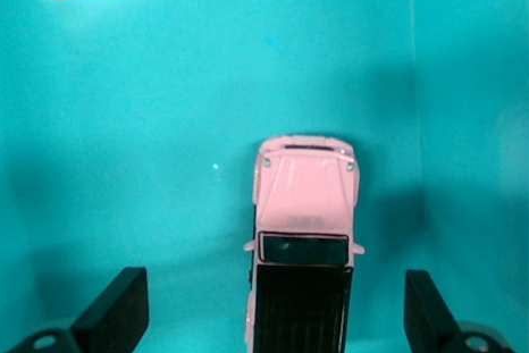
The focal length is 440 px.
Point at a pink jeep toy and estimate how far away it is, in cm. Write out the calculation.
Position in the image: (302, 245)
Edge pixels: (253, 263), (353, 263)
Size in pixels = 353 − 253 = 100 px
Actual size ≈ 4.5 cm
Depth = focal length × actual size ÷ size in pixels = 440 × 4.5 ÷ 100 = 19.8 cm
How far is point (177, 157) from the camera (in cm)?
23.3
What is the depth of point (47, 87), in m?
0.220
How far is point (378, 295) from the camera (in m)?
0.256
